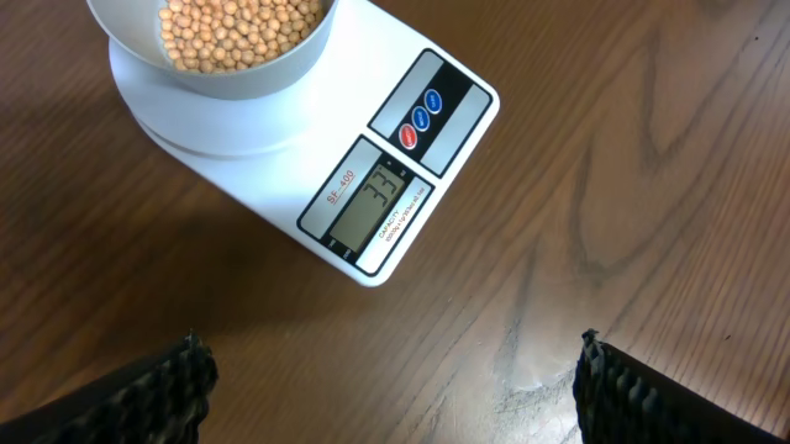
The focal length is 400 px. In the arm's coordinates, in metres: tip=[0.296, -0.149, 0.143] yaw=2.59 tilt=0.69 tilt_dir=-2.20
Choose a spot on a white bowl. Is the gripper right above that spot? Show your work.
White bowl: at (127, 17)
Going straight down, the gripper lands at: (380, 333)
Offset right in the picture ≈ -0.129 m
Offset up in the picture ≈ 0.154 m
Picture right, in the arm's axes = (cos(yaw), sin(yaw)) = (cos(2.59), sin(2.59)) = (-0.852, 0.524)
Picture up, in the arm's axes = (-sin(yaw), cos(yaw)) = (-0.524, -0.852)
Move = offset right × picture right + offset up × picture up = -0.129 × (-0.852, 0.524) + 0.154 × (-0.524, -0.852) = (0.029, -0.199) m
Target = tip + move = (0.296, -0.149) + (0.029, -0.199) = (0.325, -0.348) m
Distance to move = √(0.029² + (-0.199)²) = 0.201 m
Lined up (within 0.02 m)? 0.201 ≥ 0.02, so no
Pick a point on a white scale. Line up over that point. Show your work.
White scale: at (338, 153)
Going straight down, the gripper lands at: (380, 333)
Offset right in the picture ≈ -0.026 m
Offset up in the picture ≈ 0.105 m
Picture right, in the arm's axes = (cos(yaw), sin(yaw)) = (cos(2.59), sin(2.59)) = (-0.852, 0.524)
Picture up, in the arm's axes = (-sin(yaw), cos(yaw)) = (-0.524, -0.852)
Move = offset right × picture right + offset up × picture up = -0.026 × (-0.852, 0.524) + 0.105 × (-0.524, -0.852) = (-0.033, -0.103) m
Target = tip + move = (0.296, -0.149) + (-0.033, -0.103) = (0.263, -0.252) m
Distance to move = √((-0.033)² + (-0.103)²) = 0.108 m
Lined up already (within 0.02 m)? 0.108 ≥ 0.02, so no
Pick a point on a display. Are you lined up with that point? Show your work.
Display: at (374, 199)
Going straight down, the gripper lands at: (380, 333)
Offset right in the picture ≈ -0.005 m
Offset up in the picture ≈ 0.078 m
Picture right, in the arm's axes = (cos(yaw), sin(yaw)) = (cos(2.59), sin(2.59)) = (-0.852, 0.524)
Picture up, in the arm's axes = (-sin(yaw), cos(yaw)) = (-0.524, -0.852)
Move = offset right × picture right + offset up × picture up = -0.005 × (-0.852, 0.524) + 0.078 × (-0.524, -0.852) = (-0.037, -0.069) m
Target = tip + move = (0.296, -0.149) + (-0.037, -0.069) = (0.259, -0.218) m
Distance to move = √((-0.037)² + (-0.069)²) = 0.078 m
Lined up (within 0.02 m)? 0.078 ≥ 0.02, so no
